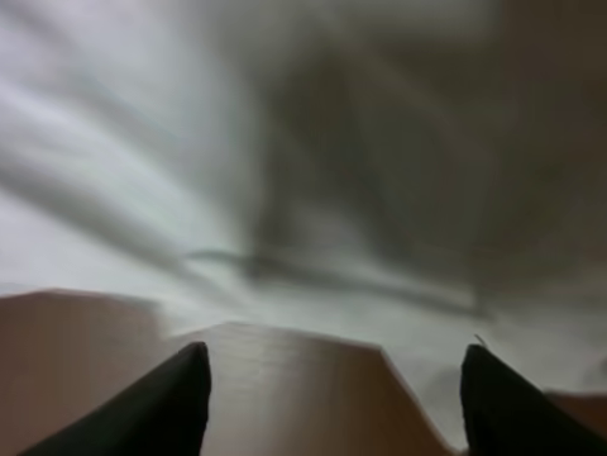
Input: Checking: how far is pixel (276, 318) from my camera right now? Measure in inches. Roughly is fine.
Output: 6 inches
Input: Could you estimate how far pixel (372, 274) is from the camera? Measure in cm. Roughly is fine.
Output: 14 centimetres
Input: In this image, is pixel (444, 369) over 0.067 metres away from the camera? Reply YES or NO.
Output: YES
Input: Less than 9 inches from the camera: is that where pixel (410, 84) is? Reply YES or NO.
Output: YES
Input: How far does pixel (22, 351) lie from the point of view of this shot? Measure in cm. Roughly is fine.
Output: 16 centimetres
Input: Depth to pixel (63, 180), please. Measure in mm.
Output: 136 millimetres
